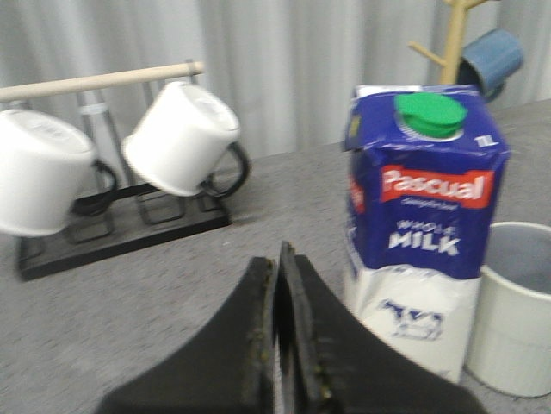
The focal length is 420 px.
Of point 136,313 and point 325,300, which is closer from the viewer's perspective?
point 325,300

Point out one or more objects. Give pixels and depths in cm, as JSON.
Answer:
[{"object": "carton", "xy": [419, 224], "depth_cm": 23.4}]

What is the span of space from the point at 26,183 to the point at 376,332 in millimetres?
310

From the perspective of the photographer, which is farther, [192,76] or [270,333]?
[192,76]

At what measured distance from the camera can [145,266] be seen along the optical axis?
0.446 m

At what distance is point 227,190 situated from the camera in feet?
1.492

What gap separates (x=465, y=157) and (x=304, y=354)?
173 millimetres

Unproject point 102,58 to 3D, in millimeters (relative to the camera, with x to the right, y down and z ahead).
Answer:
(-225, -168, 552)

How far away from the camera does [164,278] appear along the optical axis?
1.408ft

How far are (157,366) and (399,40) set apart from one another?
73.5cm

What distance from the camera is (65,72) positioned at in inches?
21.55

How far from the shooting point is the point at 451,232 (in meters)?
0.232

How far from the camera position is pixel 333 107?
2.387ft

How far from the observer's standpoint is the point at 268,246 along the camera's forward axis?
0.466 m

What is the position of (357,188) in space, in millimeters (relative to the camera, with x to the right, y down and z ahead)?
(48, 0, 246)

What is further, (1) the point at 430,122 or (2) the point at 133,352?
(2) the point at 133,352

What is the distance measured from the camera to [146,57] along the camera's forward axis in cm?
57.2

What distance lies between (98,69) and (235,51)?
0.194 metres
